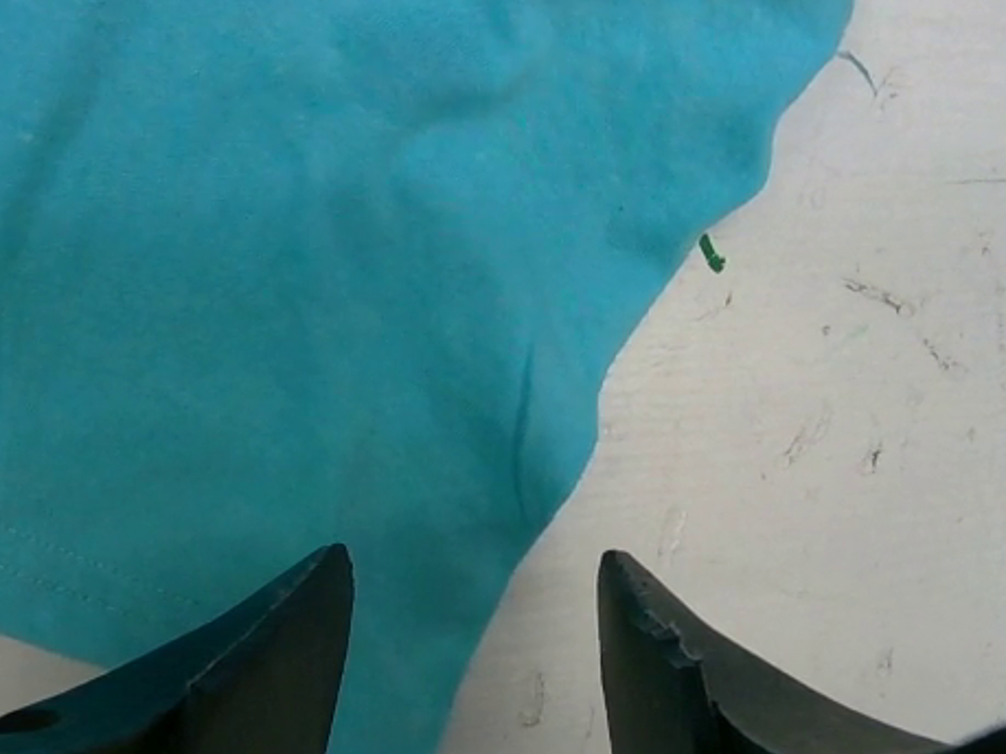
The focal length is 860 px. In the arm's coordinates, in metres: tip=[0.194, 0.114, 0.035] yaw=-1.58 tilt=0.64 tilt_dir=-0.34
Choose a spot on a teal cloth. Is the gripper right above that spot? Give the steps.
Teal cloth: pixel (233, 255)
Spot straight below the gripper: (452, 531)
Offset right in the picture ≈ -0.036 m
Offset up in the picture ≈ 0.053 m
Picture right, in the arm's axes = (cos(yaw), sin(yaw)) = (cos(-1.58), sin(-1.58)) = (-0.009, -1.000)
Picture up, in the arm's axes = (-sin(yaw), cos(yaw)) = (1.000, -0.009)
Move = offset right × picture right + offset up × picture up = -0.036 × (-0.009, -1.000) + 0.053 × (1.000, -0.009) = (0.053, 0.036) m
Target = tip + move = (0.194, 0.114) + (0.053, 0.036) = (0.247, 0.150) m
Distance to move = √(0.053² + 0.036²) = 0.064 m
Lined up (within 0.02 m)? 0.064 ≥ 0.02, so no
